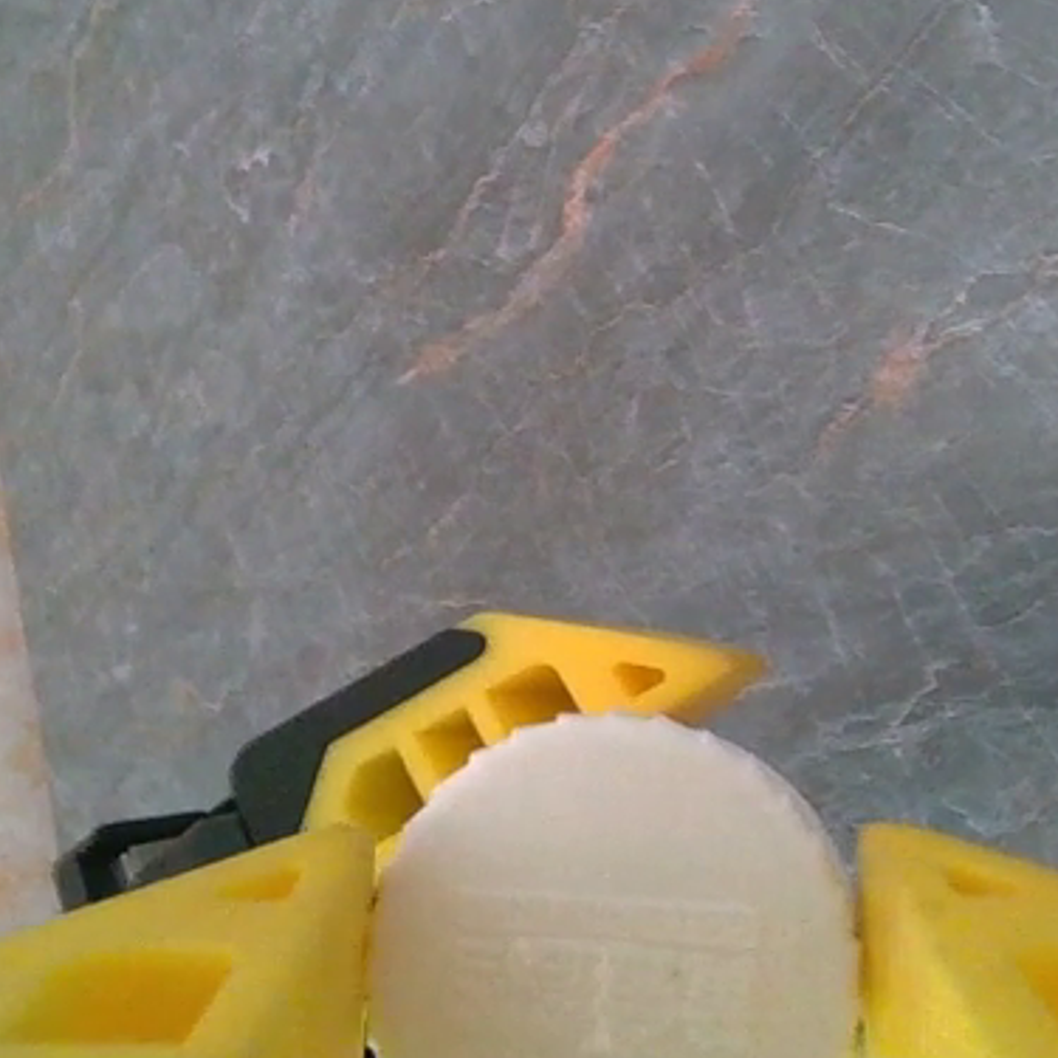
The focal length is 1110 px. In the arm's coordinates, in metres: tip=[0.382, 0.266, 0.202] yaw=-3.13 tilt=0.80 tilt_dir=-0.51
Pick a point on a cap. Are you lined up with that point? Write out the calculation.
Cap: at (610, 926)
Going straight down, the gripper lands at: (625, 879)
Error right in the image ≈ 0.003 m
Error up in the image ≈ -0.001 m
Image right, in the arm's axes = (cos(yaw), sin(yaw)) = (cos(-3.13), sin(-3.13)) = (-1.000, -0.012)
Image up, in the arm's axes = (-sin(yaw), cos(yaw)) = (0.012, -1.000)
Move = error right · image right + error up · image up = 0.003 · (-1.000, -0.012) + (-0.001) · (0.012, -1.000) = (-0.003, 0.001) m
Goal = tip + move = (0.382, 0.266) + (-0.003, 0.001) = (0.379, 0.267) m
Distance to move = √((-0.003)² + 0.001²) = 0.003 m
Lined up (within 0.02 m)? 0.003 < 0.02, so yes
